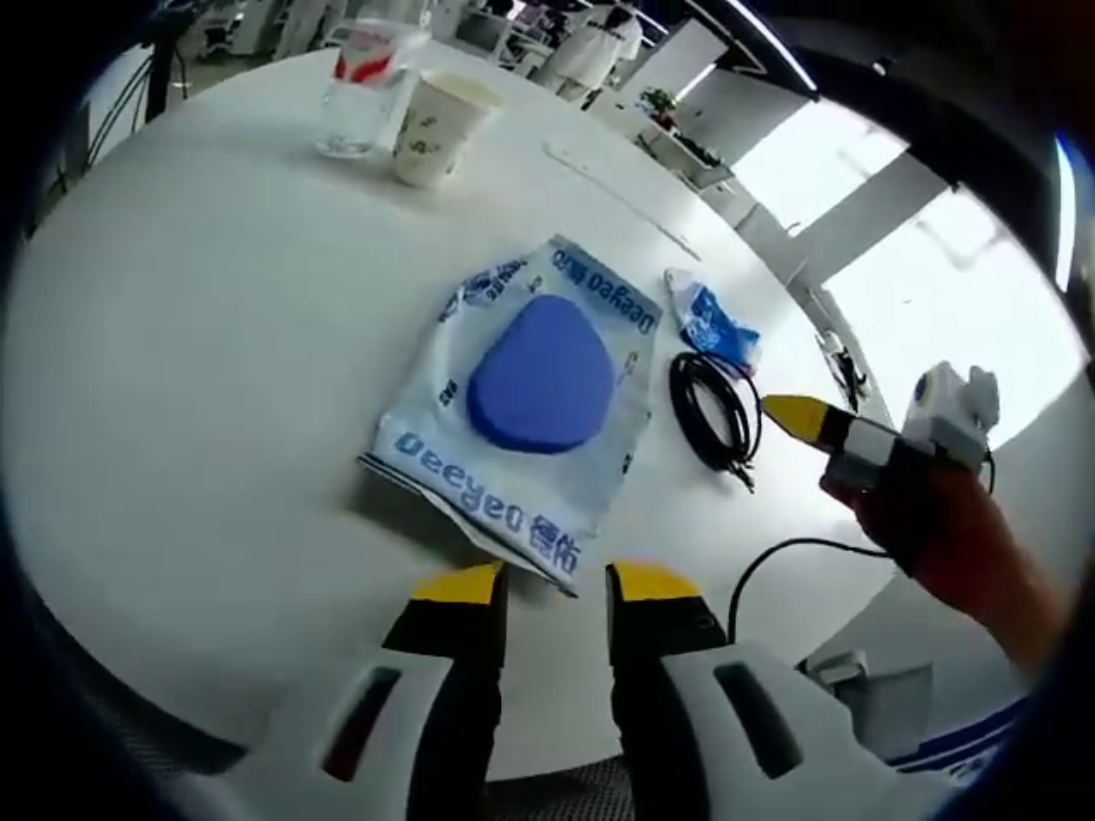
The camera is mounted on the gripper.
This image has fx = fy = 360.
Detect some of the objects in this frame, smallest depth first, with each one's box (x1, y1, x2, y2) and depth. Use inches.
white wet wipes package: [359, 236, 662, 594]; 5.7 in
white paper cup: [394, 72, 503, 188]; 6.3 in
blue rounded sponge: [467, 296, 614, 453]; 7.3 in
coiled black cable: [669, 352, 761, 493]; 10.0 in
small blue plastic packet: [664, 269, 761, 376]; 13.7 in

